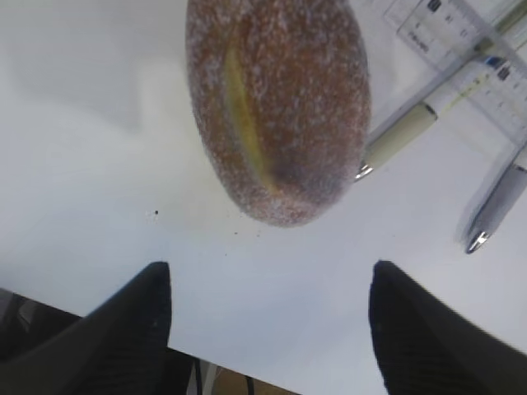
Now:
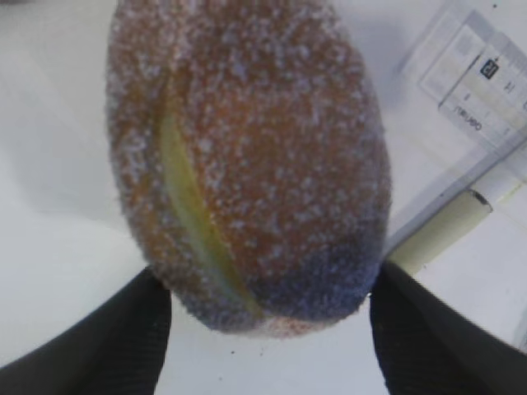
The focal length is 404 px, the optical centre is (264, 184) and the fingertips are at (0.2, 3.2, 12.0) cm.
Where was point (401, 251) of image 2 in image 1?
[369, 152]
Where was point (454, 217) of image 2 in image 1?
[408, 124]
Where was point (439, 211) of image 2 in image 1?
[398, 120]
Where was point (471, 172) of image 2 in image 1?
[423, 89]
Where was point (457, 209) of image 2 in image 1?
[411, 119]
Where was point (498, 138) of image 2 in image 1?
[441, 59]
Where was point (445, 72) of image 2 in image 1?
[401, 9]
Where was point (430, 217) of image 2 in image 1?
[390, 124]
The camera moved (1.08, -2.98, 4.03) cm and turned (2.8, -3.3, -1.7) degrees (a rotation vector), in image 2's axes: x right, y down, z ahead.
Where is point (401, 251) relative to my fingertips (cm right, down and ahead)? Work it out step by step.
Same point in image 1: (369, 152)
Lens distortion: small
With the camera's turn undone = (369, 152) rotated by (-2.8, 3.3, 1.7) degrees = (395, 175)
Parallax in y = 175 - 251 = -76 px
Pixels from centre = 175 - 184 = -9 px
Depth = (focal length * move down - pixels from centre * move ahead) / parallax = (404 * (-2.98) - (-9) * 4.03) / (-76) = (-1203.92 - (-36.27)) / (-76) = -1167.65 / (-76) = 15.4 cm
Right of the camera = (x - centre x) * depth / focal length = (401 - 264) * 15.4 / 404 = 5.2 cm
Down from the camera = (y - centre y) * depth / focal length = (251 - 184) * 15.4 / 404 = 2.6 cm
From the fingertips = (right, down, depth) - fingertips = (5.2, 2.6, 15.4) - (0.2, 3.2, 12.0) = (5.0, -0.6, 3.4) cm
Between the fingers? no
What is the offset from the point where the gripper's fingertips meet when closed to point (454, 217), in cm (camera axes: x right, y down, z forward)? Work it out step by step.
Same point in image 1: (408, 124)
Lens distortion: small
With the camera's turn undone = (408, 124) rotated by (-2.8, 3.3, 1.7) degrees = (435, 148)
Parallax in y = 148 - 217 = -69 px
Pixels from centre = 148 - 184 = -36 px
Depth = (focal length * move down - pixels from centre * move ahead) / parallax = (404 * (-2.98) - (-36) * 4.03) / (-69) = (-1203.92 - (-145.08)) / (-69) = -1058.84 / (-69) = 15.3 cm
Right of the camera = (x - centre x) * depth / focal length = (454 - 264) * 15.3 / 404 = 7.2 cm
Down from the camera = (y - centre y) * depth / focal length = (217 - 184) * 15.3 / 404 = 1.2 cm
From the fingertips = (right, down, depth) - fingertips = (7.2, 1.2, 15.3) - (0.2, 3.2, 12.0) = (7.0, -2.0, 3.3) cm
Between the fingers? no
